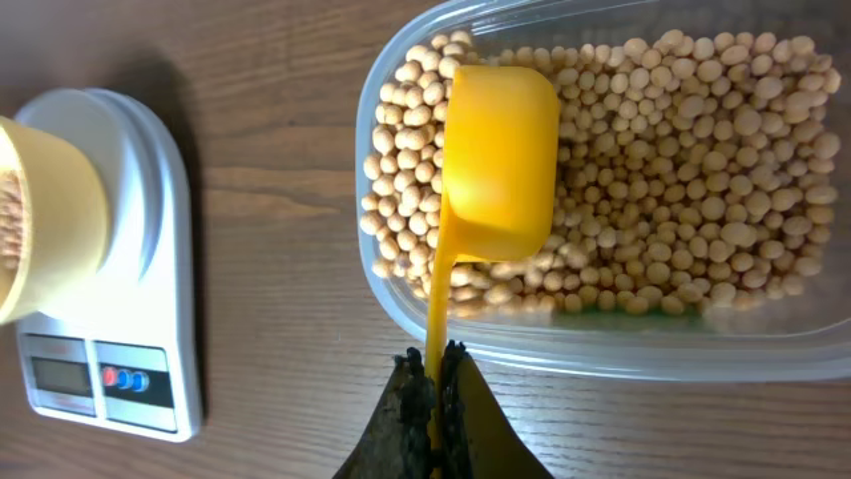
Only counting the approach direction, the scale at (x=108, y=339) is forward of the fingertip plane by 6 in.
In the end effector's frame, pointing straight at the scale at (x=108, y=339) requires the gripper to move down.
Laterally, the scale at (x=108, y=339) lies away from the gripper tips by 8 in to the left.
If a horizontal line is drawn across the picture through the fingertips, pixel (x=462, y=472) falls below it.
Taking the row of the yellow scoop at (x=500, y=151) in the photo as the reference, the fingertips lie below it.
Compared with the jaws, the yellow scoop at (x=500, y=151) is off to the right.
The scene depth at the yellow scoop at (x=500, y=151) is 5 in.
